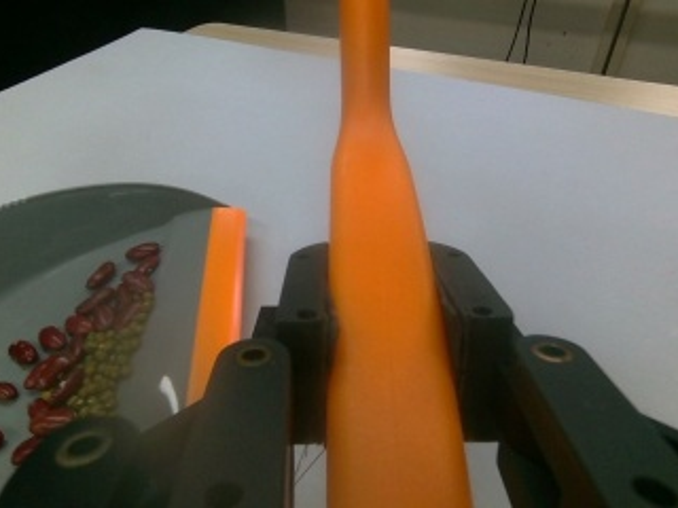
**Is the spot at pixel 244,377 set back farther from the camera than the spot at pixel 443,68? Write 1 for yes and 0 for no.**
0

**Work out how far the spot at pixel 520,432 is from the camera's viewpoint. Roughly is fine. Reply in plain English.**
Along the camera's viewing axis, the spot at pixel 520,432 is 7 cm out.

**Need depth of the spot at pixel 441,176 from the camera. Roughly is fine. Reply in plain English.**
The spot at pixel 441,176 sits 28 cm from the camera.

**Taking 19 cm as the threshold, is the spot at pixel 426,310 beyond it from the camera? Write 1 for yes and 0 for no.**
0

